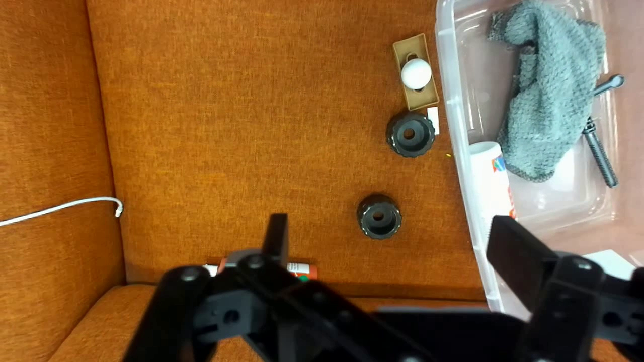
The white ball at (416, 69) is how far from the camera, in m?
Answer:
About 0.454 m
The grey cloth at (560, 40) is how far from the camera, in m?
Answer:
About 0.412 m
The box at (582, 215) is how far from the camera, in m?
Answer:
About 0.506 m
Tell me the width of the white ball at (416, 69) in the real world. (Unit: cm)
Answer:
About 3.7 cm
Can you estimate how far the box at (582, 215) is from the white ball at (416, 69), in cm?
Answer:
About 30.7 cm
